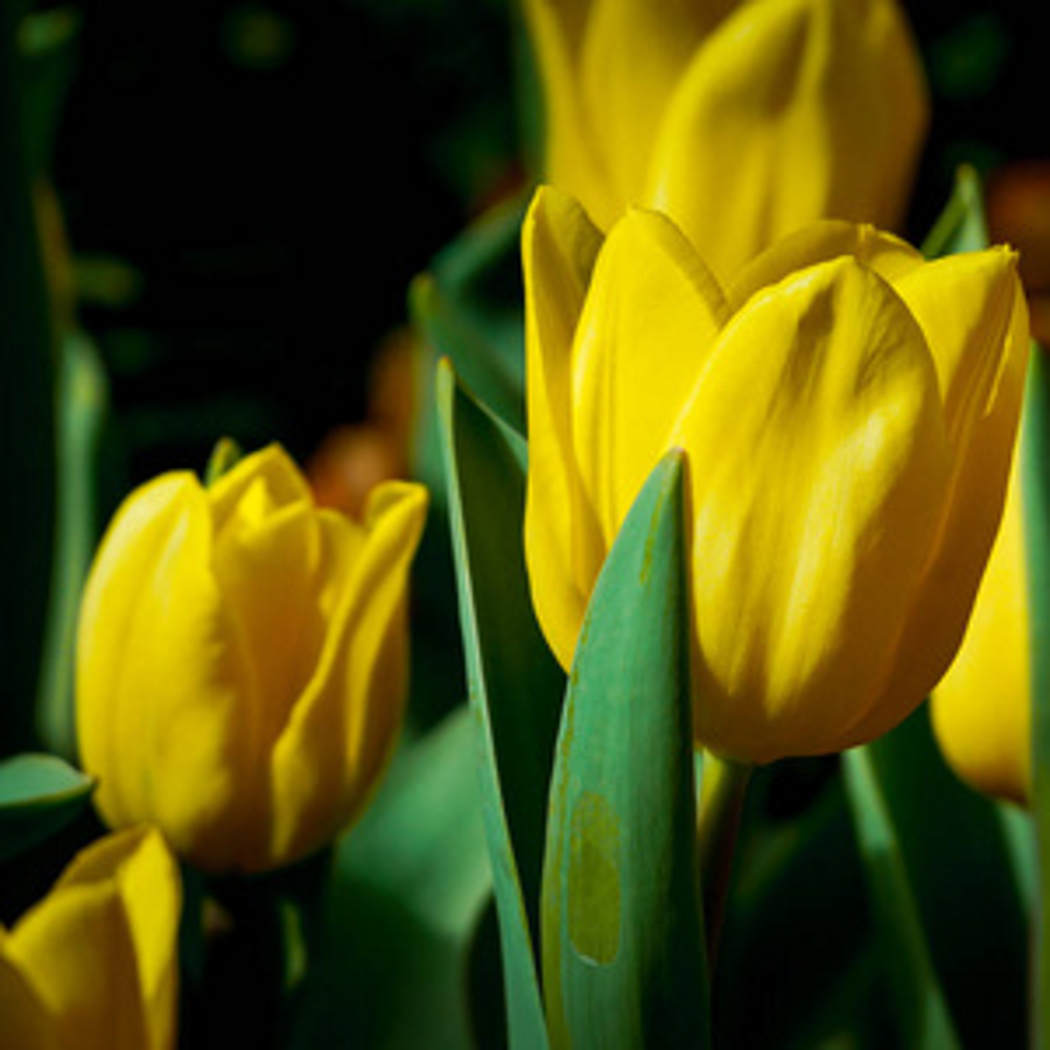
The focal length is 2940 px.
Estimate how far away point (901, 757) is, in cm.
42.6
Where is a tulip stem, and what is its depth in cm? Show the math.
Location: (719, 838)
Endpoints: (712, 967), (726, 761)
Span in pixels = √((726 − 712)² + (967 − 761)²) = 206 px
Real span ≈ 2.3 cm
Distance = focal length × real span ÷ span in pixels = 2940 × 2.3 ÷ 206 = 32.8 cm
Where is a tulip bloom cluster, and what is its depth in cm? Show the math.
Location: (782, 456)
Endpoints: (551, 190), (936, 680)
Span in pixels = √((936 − 551)² + (680 − 190)²) = 623 px
Real span ≈ 6.5 cm
Distance = focal length × real span ÷ span in pixels = 2940 × 6.5 ÷ 623 = 30.7 cm
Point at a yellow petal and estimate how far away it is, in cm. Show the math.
Location: (810, 509)
Endpoints: (775, 757), (845, 257)
Span in pixels = √((845 − 775)² + (757 − 257)²) = 505 px
Real span ≈ 5.2 cm
Distance = focal length × real span ÷ span in pixels = 2940 × 5.2 ÷ 505 = 30.3 cm
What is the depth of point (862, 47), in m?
0.377
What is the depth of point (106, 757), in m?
0.354
